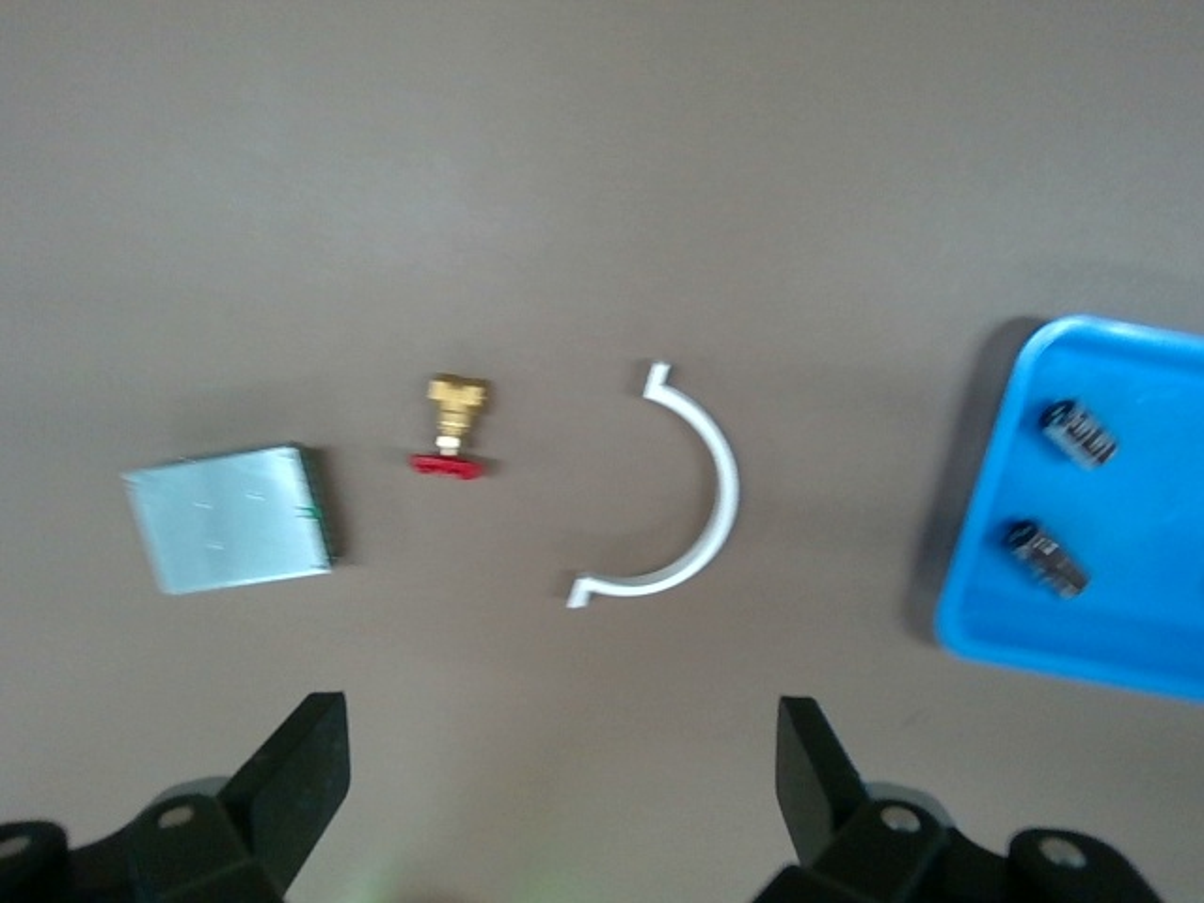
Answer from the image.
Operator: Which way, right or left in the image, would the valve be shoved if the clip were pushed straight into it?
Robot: left
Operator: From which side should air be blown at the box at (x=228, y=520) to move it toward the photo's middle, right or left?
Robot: left
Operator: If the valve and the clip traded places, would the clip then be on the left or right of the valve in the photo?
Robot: left
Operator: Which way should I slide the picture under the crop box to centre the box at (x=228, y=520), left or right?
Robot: right
